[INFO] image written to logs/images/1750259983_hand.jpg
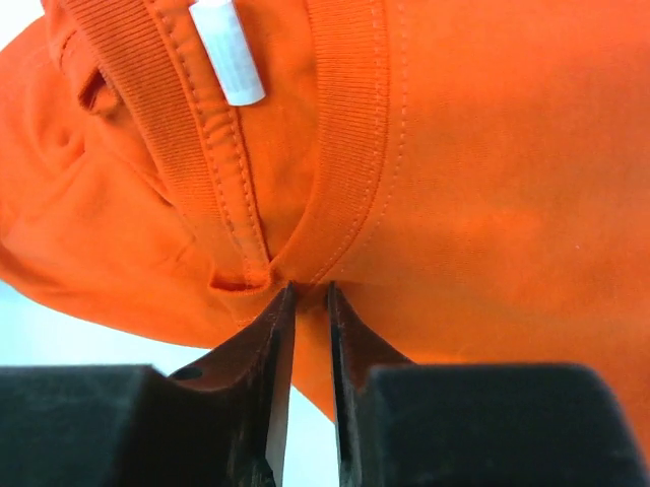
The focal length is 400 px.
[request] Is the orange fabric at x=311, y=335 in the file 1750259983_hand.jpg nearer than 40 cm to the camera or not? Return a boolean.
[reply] true
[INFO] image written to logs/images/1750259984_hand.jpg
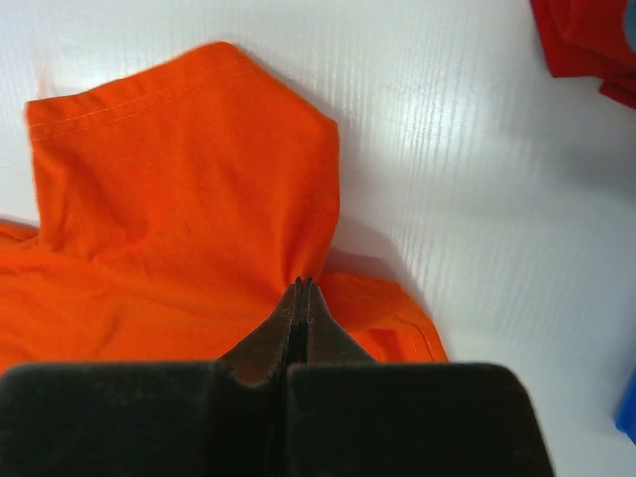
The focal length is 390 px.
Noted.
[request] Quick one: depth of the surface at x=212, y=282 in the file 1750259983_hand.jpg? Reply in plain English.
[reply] From where the picture was taken, the surface at x=212, y=282 in the file 1750259983_hand.jpg is about 15.4 cm away.
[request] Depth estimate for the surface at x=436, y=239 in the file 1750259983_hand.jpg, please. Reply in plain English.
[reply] The depth of the surface at x=436, y=239 in the file 1750259983_hand.jpg is 12.2 cm.
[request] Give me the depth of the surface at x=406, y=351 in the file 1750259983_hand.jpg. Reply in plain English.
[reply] The z-distance from the camera to the surface at x=406, y=351 in the file 1750259983_hand.jpg is 15.9 cm.
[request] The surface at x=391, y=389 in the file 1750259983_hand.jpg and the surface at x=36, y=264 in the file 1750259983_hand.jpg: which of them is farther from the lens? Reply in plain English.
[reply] Of the pair the surface at x=391, y=389 in the file 1750259983_hand.jpg and the surface at x=36, y=264 in the file 1750259983_hand.jpg, the one farther out is the surface at x=36, y=264 in the file 1750259983_hand.jpg.
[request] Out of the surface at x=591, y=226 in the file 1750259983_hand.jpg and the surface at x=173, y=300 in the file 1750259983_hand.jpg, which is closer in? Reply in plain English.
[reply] Between the surface at x=591, y=226 in the file 1750259983_hand.jpg and the surface at x=173, y=300 in the file 1750259983_hand.jpg, the one that comes first in depth is the surface at x=591, y=226 in the file 1750259983_hand.jpg.
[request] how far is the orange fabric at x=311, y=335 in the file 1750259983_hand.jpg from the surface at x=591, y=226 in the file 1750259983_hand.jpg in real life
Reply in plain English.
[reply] Straight-line distance, the surface at x=591, y=226 in the file 1750259983_hand.jpg to the orange fabric at x=311, y=335 in the file 1750259983_hand.jpg: 10.4 cm.
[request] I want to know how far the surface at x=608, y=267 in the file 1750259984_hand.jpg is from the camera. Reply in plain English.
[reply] The picture puts the surface at x=608, y=267 in the file 1750259984_hand.jpg at a depth of 20.7 cm.
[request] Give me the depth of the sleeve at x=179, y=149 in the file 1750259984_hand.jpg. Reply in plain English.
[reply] Looking through the camera, the sleeve at x=179, y=149 in the file 1750259984_hand.jpg is about 19.6 cm away.
